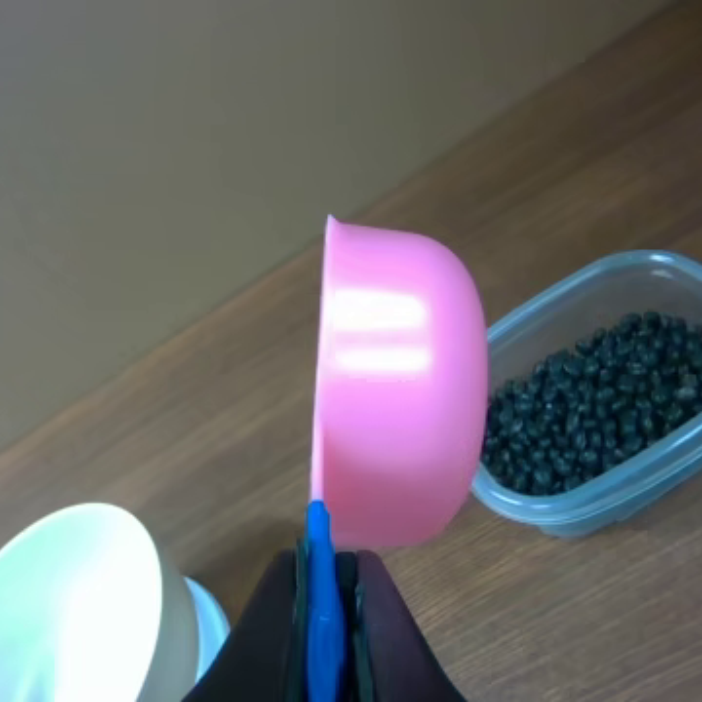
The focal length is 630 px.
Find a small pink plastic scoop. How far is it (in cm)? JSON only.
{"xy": [392, 381], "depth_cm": 10.1}
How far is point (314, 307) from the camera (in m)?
0.563
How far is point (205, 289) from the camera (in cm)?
61.7
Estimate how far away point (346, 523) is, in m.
0.106
